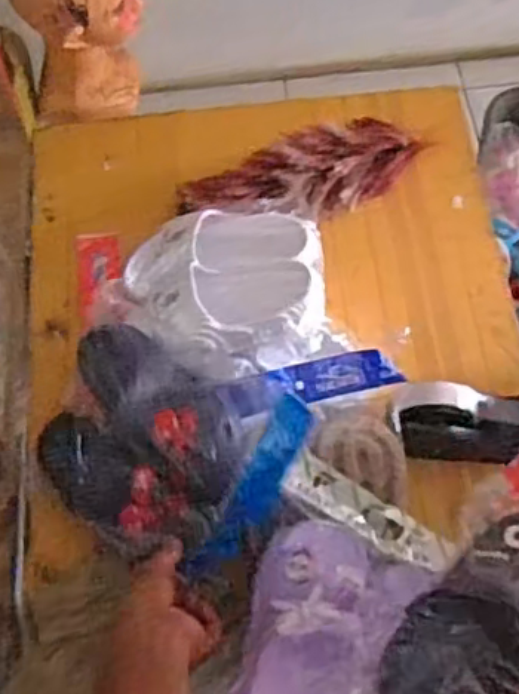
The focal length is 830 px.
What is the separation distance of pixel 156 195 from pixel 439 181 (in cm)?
37.2

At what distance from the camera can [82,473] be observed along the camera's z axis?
0.810 m

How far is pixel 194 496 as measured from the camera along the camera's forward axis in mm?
788

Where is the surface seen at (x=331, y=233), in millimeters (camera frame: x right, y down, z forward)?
(87, -139, 1001)

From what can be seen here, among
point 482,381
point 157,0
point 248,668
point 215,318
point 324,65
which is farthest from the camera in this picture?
point 324,65

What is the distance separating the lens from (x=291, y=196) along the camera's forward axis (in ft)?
3.173

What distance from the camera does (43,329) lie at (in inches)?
39.37

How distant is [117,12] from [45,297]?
1.171 ft

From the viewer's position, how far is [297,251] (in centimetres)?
91.8

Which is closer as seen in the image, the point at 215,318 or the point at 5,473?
the point at 215,318

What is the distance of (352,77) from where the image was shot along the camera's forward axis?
6.808 feet

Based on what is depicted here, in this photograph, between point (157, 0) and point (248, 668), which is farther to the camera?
point (157, 0)

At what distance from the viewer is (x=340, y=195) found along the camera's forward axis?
99.9 cm

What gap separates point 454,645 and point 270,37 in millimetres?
1550

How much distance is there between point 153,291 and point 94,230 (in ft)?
0.567

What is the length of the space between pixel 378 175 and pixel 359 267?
0.119m

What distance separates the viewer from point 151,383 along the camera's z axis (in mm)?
798

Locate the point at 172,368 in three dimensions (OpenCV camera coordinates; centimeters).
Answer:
(-8.5, 2.0, 80.7)

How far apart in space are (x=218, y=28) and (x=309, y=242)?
1.061 meters

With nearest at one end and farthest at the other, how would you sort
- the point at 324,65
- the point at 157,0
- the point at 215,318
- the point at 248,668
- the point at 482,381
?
the point at 248,668
the point at 215,318
the point at 482,381
the point at 157,0
the point at 324,65

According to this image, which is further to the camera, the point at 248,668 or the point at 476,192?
the point at 476,192

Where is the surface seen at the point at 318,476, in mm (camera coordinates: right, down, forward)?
(56, 124, 819)

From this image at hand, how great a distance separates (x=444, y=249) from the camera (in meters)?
1.007
